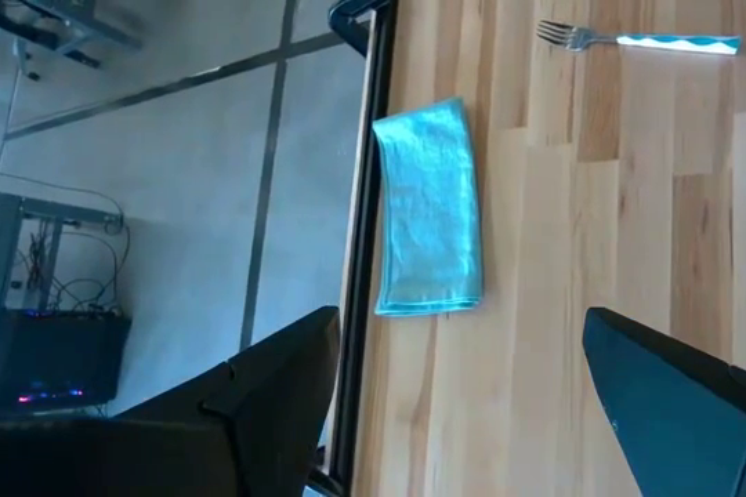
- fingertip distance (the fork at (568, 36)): 17.2 inches
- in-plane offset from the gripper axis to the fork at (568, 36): 5.0 inches right and 4.2 inches up
